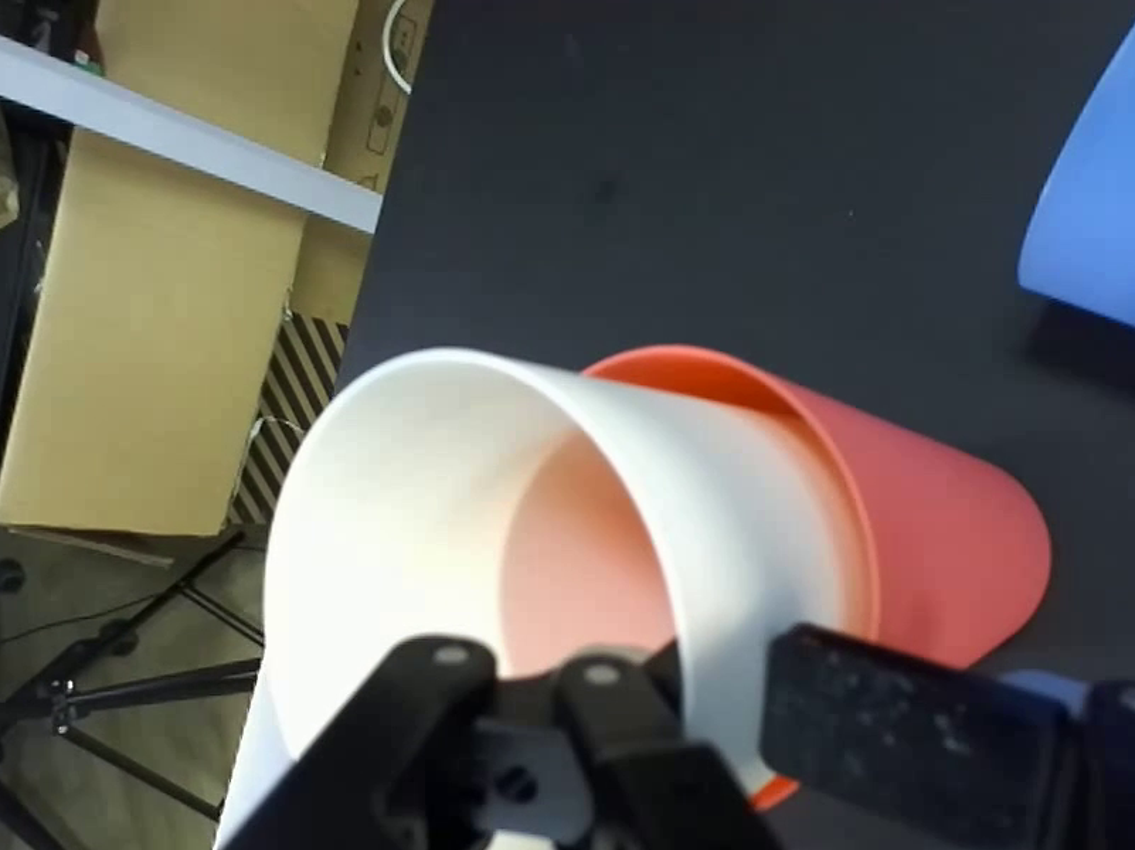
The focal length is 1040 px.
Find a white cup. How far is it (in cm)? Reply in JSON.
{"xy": [533, 507], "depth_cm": 22.0}
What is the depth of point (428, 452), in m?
0.202
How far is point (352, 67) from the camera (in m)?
1.334
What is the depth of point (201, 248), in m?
1.194
